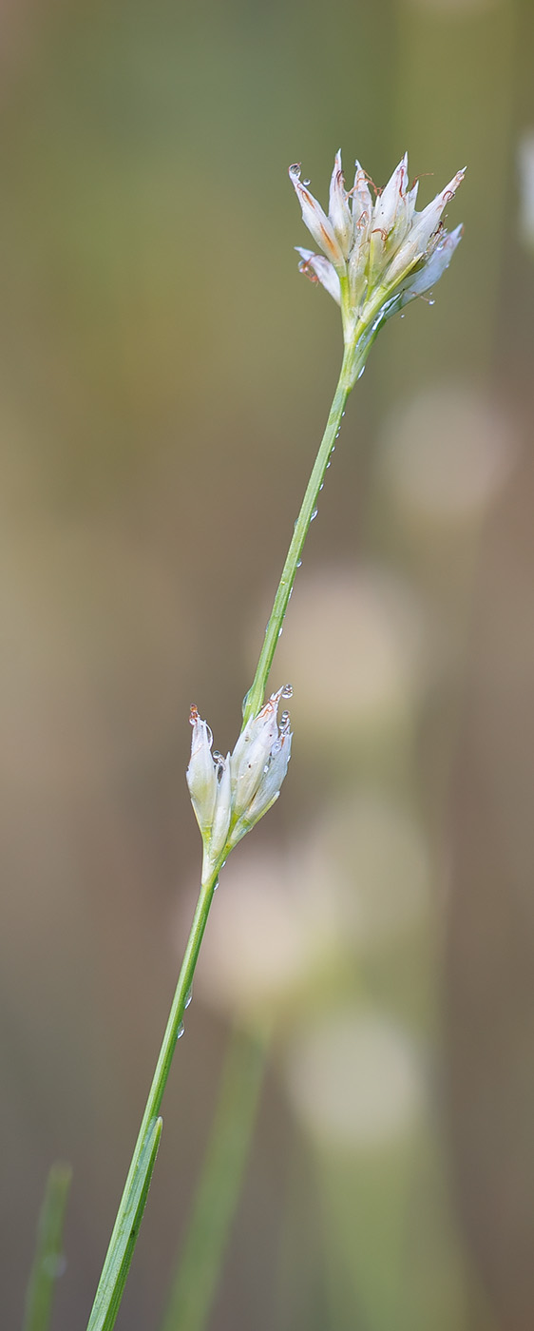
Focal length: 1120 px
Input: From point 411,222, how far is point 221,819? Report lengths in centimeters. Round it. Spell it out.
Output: Three centimetres
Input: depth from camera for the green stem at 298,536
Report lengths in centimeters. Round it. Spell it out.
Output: Four centimetres
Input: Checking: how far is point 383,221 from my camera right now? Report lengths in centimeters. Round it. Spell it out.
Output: Five centimetres
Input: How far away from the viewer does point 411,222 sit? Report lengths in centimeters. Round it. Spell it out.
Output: Five centimetres
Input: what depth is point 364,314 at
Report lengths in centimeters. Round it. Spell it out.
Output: Five centimetres
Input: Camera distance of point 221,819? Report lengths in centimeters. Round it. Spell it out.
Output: Five centimetres
